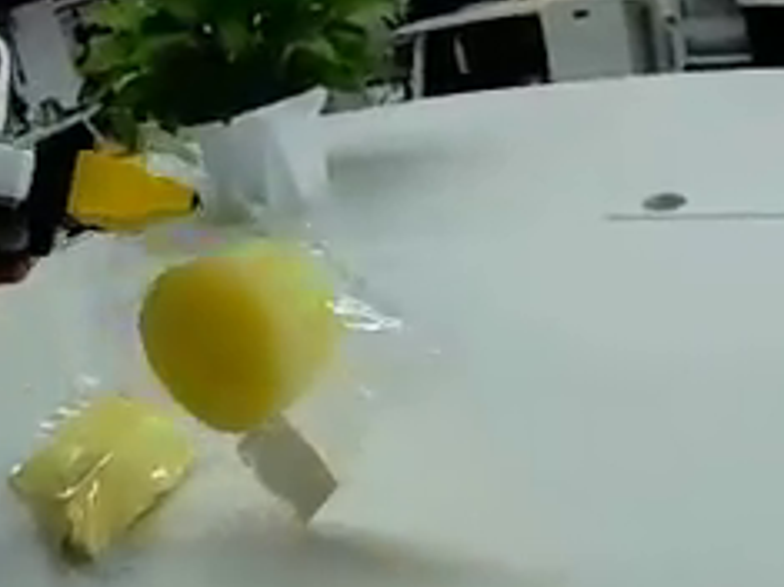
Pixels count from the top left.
Question: A curtain drawn sideways across the camera's view hides the bagged round yellow block at x=238, y=338 sooner than the flatter yellow block at x=105, y=468. Was it drawn from the left or right?
Answer: right

Question: Suppose someone exchanges the positions of the flatter yellow block at x=105, y=468 and the bagged round yellow block at x=238, y=338; where would the bagged round yellow block at x=238, y=338 sit relative to the flatter yellow block at x=105, y=468 in the photo, right or left?
Answer: left

Question: Turning the picture 90 degrees clockwise into portrait, which half would hold the potted plant at x=221, y=45, the top or bottom?
Answer: top

Question: Suppose a robot must pull the potted plant at x=221, y=45, not push it, so it lines up with the image centre. Which side of the potted plant at x=221, y=45 should the gripper hold, left or right?
Answer: right

